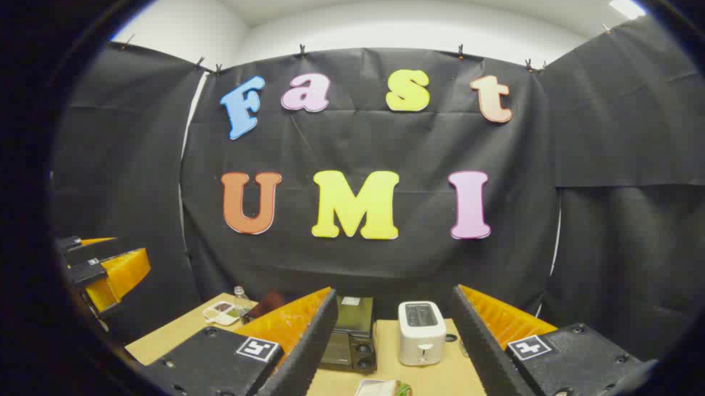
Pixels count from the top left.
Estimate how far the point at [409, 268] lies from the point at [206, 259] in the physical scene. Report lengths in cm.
Measured in 3D, the distance from the point at [206, 259] to the point at [409, 268] is 94.9cm.

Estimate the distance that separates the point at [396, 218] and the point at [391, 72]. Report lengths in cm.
The Euclidean distance from the point at [396, 218] to the point at [391, 72] measures 77.9cm.

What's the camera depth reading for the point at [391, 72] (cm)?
In camera coordinates, the point at [391, 72] has a depth of 93.4cm.

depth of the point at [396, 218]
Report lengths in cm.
In this image, the depth of the point at [396, 218] is roughly 87.0cm.

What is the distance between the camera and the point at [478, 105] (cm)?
The point at [478, 105] appears at a camera distance of 85.1cm.

